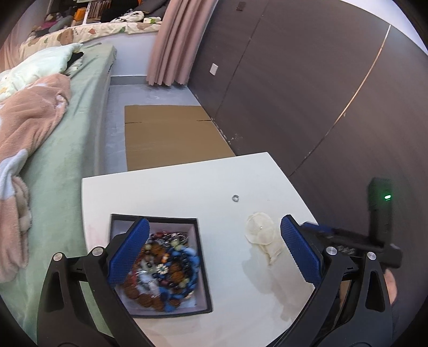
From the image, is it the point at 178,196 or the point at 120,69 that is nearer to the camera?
the point at 178,196

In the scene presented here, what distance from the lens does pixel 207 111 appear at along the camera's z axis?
1.364 m

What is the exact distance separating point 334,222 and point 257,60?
97.6 centimetres

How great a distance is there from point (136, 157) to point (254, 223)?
0.771m

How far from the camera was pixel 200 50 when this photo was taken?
1310 millimetres

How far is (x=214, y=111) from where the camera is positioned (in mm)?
1271

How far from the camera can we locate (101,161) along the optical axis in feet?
1.731

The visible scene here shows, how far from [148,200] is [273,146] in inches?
29.76

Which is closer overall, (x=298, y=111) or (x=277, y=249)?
(x=277, y=249)

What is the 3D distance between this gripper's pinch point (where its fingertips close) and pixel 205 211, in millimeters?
144

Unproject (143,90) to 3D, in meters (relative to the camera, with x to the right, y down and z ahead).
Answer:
(-0.676, -0.780, 1.330)

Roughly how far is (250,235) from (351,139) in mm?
584

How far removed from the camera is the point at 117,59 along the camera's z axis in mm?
1066

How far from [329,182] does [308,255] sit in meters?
0.696

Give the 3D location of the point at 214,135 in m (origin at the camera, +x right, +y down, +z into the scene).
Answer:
(0.003, -0.272, 1.200)

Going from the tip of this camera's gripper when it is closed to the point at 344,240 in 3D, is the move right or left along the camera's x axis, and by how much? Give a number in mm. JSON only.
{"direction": "right", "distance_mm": 143}

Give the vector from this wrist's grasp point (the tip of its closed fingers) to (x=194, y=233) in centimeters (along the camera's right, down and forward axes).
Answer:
(-2.3, 3.9, 5.5)

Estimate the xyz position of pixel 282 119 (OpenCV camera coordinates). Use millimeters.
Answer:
(352, -267, 767)

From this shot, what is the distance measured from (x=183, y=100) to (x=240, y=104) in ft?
2.086

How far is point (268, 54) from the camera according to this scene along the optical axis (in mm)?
735

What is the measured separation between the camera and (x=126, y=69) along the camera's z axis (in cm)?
119.9

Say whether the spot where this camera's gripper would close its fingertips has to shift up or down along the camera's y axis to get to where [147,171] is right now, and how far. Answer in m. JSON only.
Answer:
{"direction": "up", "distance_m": 0.036}

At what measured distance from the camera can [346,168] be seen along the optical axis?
516 mm

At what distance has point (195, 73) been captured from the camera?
56.95 inches

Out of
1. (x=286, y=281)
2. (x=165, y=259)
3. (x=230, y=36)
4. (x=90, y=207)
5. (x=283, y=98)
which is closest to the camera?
(x=165, y=259)

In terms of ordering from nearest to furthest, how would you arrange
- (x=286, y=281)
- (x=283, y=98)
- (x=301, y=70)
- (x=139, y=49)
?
(x=286, y=281) → (x=301, y=70) → (x=283, y=98) → (x=139, y=49)
